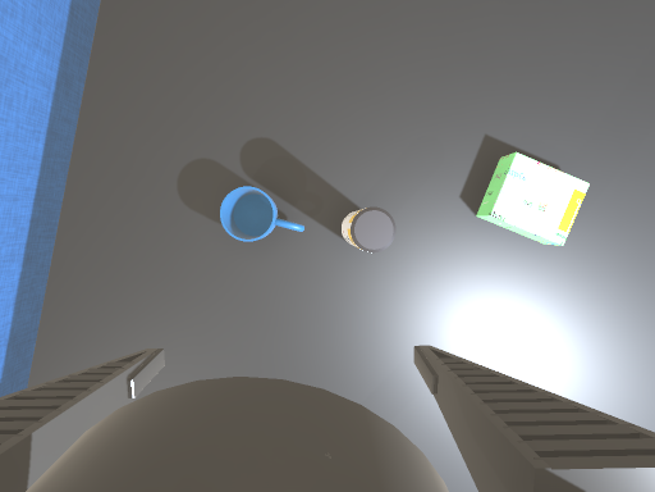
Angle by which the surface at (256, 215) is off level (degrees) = 0
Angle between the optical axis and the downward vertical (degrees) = 4
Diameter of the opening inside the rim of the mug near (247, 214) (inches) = 2.7
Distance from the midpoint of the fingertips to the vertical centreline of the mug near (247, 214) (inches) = 3.8
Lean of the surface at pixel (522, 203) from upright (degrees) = 90
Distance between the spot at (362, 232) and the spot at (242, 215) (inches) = 8.2
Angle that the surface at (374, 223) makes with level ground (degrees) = 0
